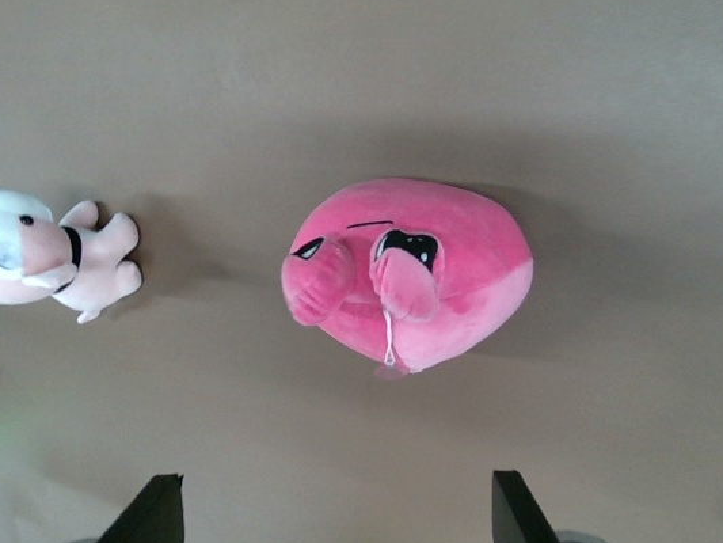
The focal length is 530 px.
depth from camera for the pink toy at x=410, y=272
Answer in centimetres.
About 29 centimetres.

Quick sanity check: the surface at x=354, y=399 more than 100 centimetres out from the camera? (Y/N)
N

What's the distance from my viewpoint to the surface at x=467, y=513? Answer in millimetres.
539 millimetres or so.

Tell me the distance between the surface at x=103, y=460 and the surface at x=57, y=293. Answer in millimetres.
It's about 319 millimetres.

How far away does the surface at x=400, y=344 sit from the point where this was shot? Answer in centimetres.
It's roughly 36 centimetres from the lens.

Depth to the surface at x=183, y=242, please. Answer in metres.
0.59 metres.

